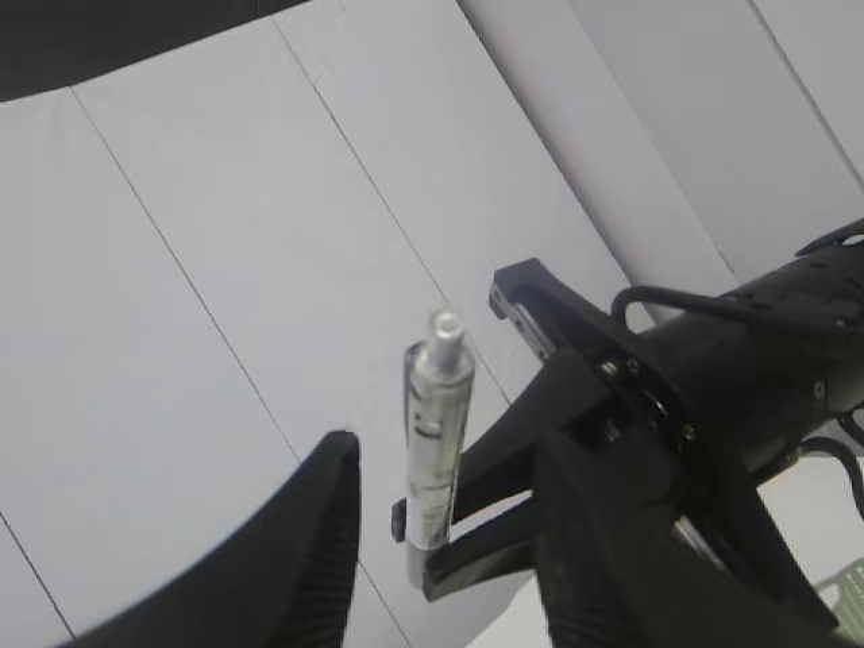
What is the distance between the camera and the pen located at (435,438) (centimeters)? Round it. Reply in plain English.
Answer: The pen located at (435,438) lies at roughly 12 cm from the camera.
